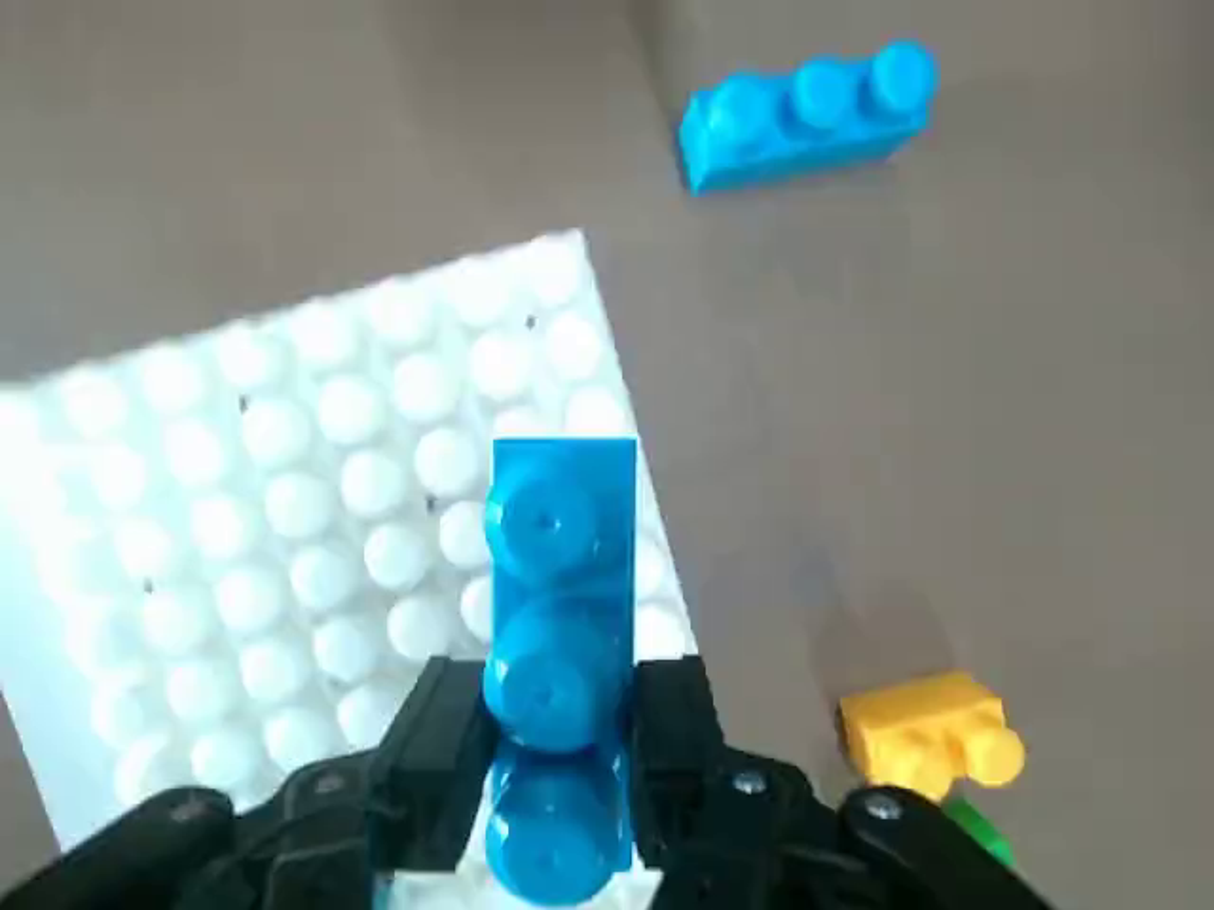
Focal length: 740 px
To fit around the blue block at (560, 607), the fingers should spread 2.5cm.
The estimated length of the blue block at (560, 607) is 5.5cm.
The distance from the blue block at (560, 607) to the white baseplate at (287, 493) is 20.6cm.
